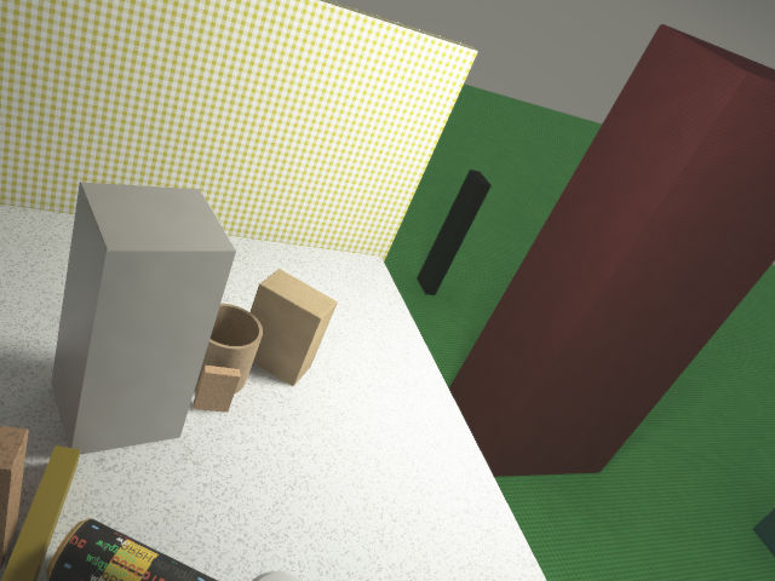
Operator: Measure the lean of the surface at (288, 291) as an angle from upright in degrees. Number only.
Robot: 89
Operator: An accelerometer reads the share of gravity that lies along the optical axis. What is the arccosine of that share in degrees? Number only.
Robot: 59
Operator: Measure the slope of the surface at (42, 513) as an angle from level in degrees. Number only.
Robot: 0
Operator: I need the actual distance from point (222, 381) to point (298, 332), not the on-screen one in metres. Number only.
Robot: 0.106
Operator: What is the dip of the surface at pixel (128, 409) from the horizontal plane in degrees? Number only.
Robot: 90
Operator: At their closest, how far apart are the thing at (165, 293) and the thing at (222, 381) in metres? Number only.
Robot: 0.025
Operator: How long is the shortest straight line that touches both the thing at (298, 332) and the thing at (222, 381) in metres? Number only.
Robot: 0.078
